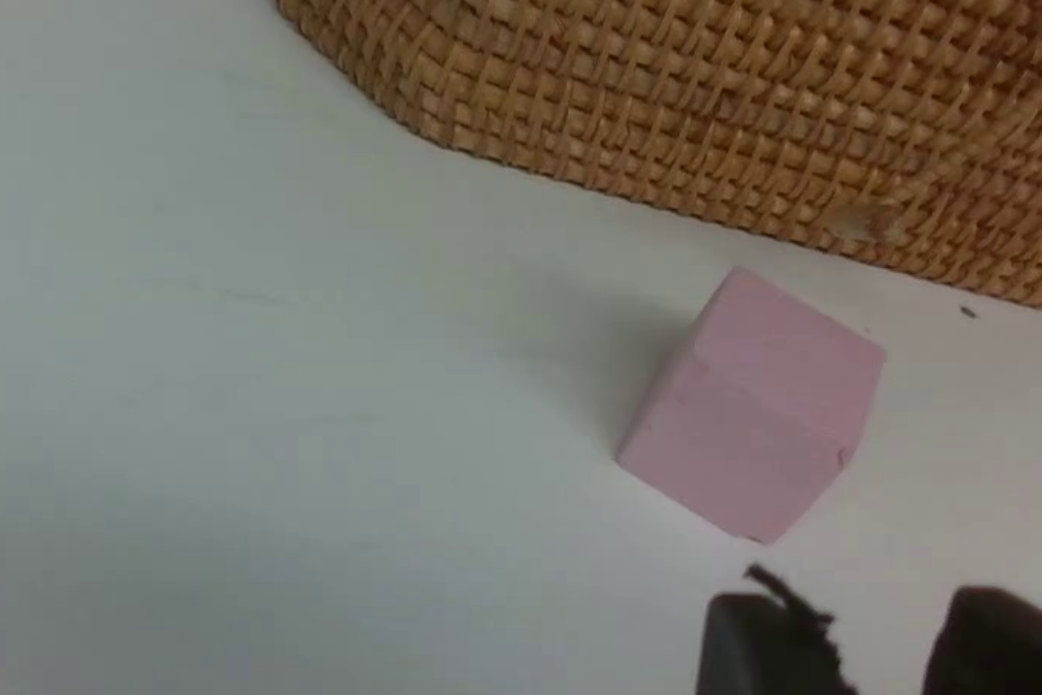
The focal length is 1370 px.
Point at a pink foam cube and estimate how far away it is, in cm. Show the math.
Location: (745, 435)
Endpoints: (699, 513), (815, 309)
Span in pixels = √((815 − 699)² + (513 − 309)²) = 235 px
Actual span ≈ 4.6 cm
Distance = focal length × actual span / span in pixels = 1370 × 4.6 / 235 = 26.8 cm
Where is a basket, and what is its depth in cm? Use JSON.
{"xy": [867, 16], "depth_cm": 30.0}
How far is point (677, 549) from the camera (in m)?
0.267
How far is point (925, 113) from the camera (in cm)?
31.8
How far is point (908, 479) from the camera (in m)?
0.304
